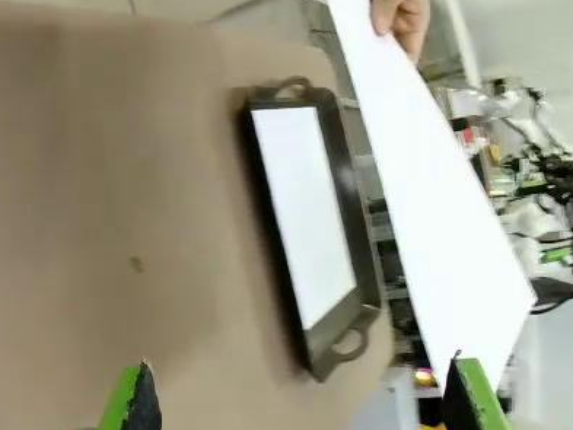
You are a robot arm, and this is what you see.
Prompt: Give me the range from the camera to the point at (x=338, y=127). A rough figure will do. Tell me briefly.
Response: The camera is 34 inches from the point at (x=338, y=127).

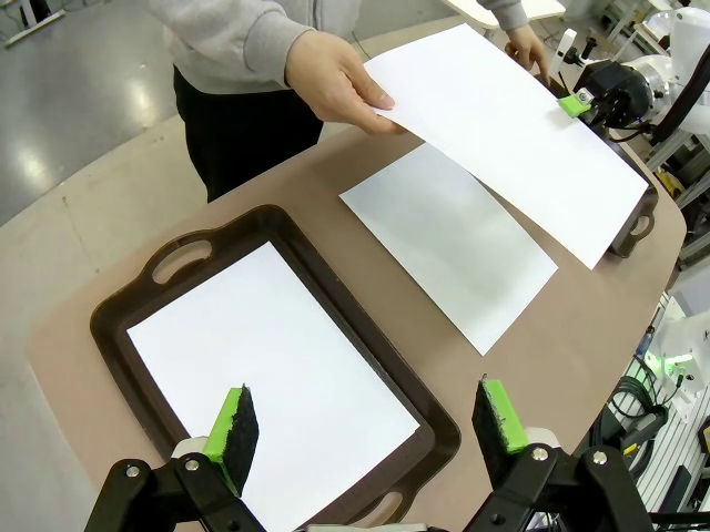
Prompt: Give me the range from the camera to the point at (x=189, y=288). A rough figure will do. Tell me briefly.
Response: The camera is 18 inches from the point at (x=189, y=288).

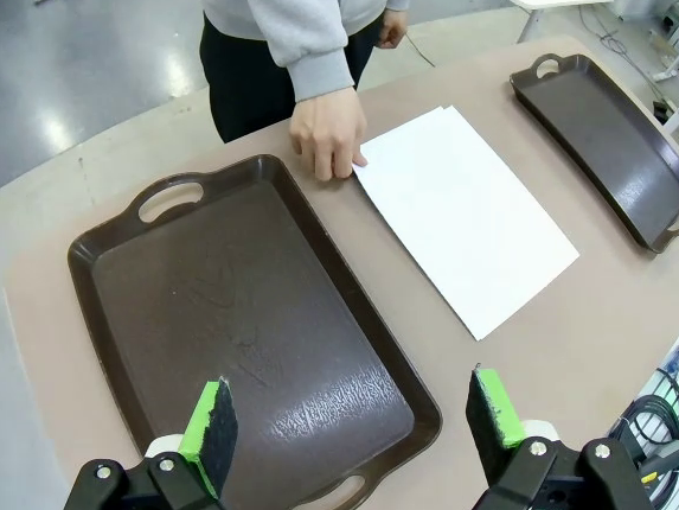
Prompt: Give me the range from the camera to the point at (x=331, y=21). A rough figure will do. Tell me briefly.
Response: The camera is 17 inches from the point at (x=331, y=21).

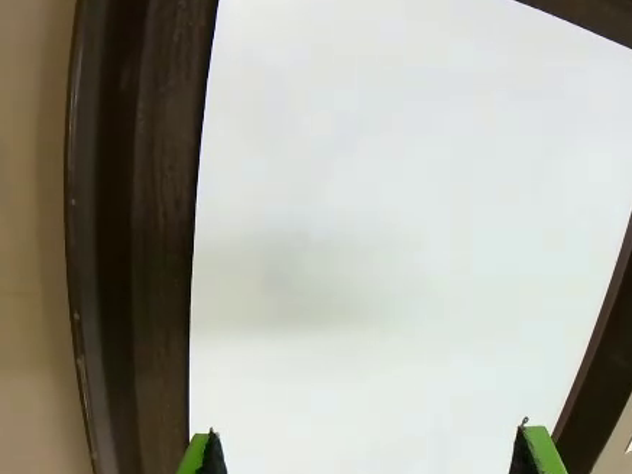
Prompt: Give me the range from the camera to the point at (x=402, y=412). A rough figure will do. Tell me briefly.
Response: The camera is 9 inches from the point at (x=402, y=412).

